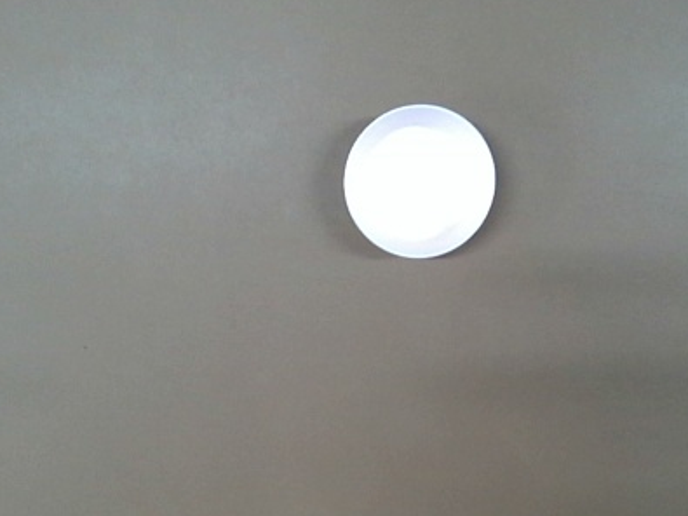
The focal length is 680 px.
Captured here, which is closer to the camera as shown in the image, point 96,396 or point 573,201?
point 573,201

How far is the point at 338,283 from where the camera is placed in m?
0.60

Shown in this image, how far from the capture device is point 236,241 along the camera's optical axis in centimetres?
60.0

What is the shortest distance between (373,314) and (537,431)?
0.18 m

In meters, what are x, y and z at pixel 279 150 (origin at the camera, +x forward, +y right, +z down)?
(0.591, -0.055, -0.090)

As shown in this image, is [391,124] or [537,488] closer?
[391,124]

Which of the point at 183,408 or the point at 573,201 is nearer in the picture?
the point at 573,201

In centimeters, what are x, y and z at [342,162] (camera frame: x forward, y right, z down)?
(59.0, -0.1, -8.0)

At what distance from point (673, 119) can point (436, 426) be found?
33.2 cm

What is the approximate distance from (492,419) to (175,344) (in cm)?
29.6

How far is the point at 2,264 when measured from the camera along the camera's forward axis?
0.61 metres

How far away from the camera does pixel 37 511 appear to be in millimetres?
638

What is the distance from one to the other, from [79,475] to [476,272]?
418 millimetres

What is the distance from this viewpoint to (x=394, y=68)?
0.58 m

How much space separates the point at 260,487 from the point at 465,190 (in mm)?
330

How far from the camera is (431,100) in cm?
58.0

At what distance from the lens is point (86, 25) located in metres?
0.59

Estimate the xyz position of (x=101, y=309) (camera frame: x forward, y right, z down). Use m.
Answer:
(0.613, -0.218, 0.047)

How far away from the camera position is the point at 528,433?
1.965 ft

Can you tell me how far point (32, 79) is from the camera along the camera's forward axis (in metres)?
0.60

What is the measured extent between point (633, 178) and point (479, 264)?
0.15 meters
